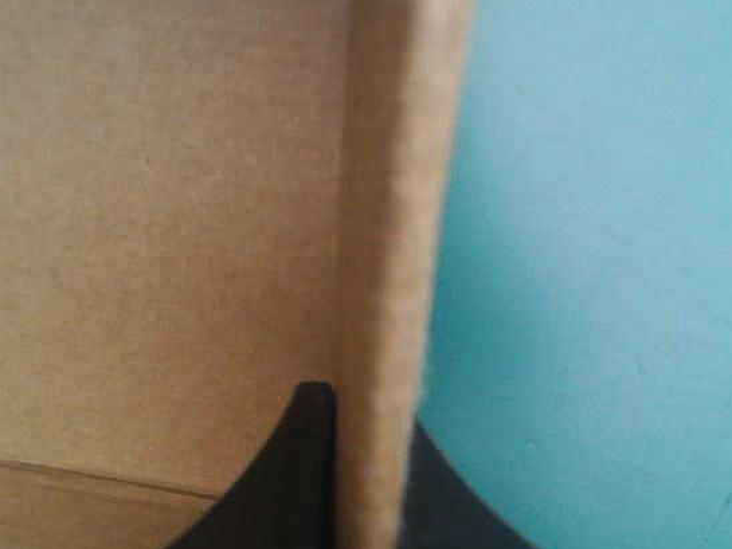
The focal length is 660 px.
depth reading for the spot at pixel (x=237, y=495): 82 millimetres
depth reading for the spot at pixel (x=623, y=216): 237 millimetres
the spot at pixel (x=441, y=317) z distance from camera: 249 millimetres
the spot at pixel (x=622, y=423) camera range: 243 millimetres
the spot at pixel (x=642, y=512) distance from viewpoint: 244 millimetres
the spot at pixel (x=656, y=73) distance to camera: 232 millimetres
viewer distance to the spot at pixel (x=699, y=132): 232 millimetres
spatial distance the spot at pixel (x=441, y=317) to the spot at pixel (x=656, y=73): 113 millimetres
